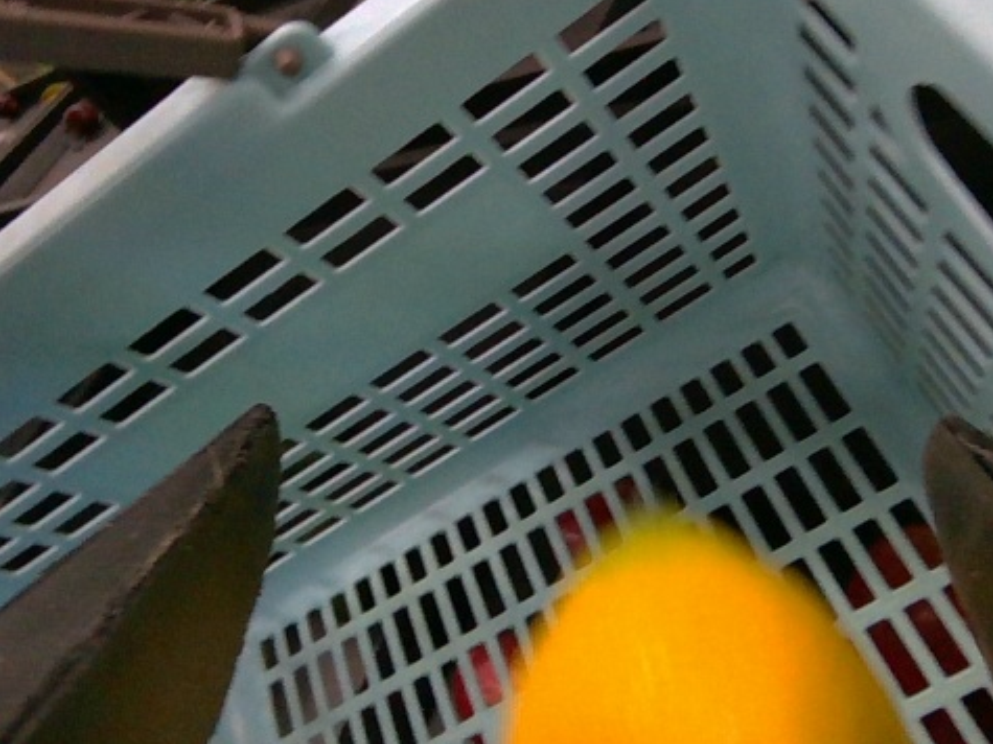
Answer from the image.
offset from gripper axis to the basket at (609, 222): right: 0.016 metres; down: 0.058 metres
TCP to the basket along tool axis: 0.165 metres
